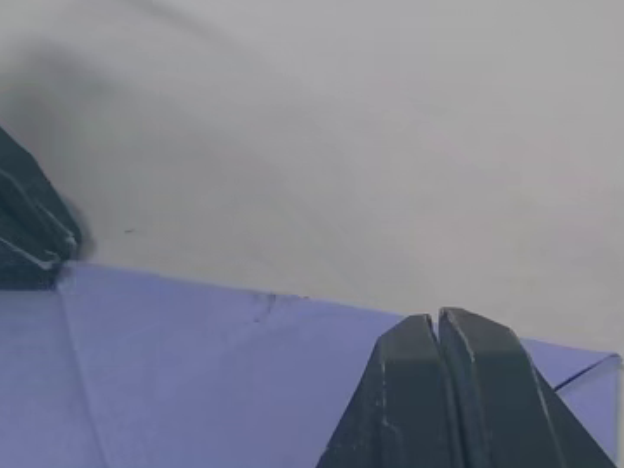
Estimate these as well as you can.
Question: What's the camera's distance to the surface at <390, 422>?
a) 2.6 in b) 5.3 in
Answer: a

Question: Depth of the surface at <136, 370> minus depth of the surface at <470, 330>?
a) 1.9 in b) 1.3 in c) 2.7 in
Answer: b

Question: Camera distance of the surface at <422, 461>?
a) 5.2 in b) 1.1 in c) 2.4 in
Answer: c

